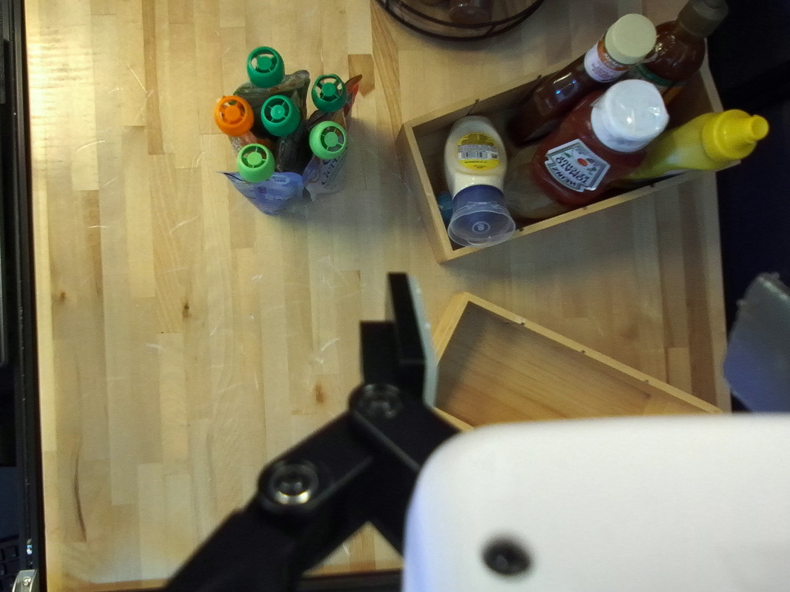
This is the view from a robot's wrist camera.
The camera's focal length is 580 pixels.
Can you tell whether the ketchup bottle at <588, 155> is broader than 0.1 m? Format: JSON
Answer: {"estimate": false}
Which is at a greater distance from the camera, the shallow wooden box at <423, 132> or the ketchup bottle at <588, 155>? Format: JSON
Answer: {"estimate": "shallow wooden box"}
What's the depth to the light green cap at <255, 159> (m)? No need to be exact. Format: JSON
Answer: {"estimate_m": 0.49}
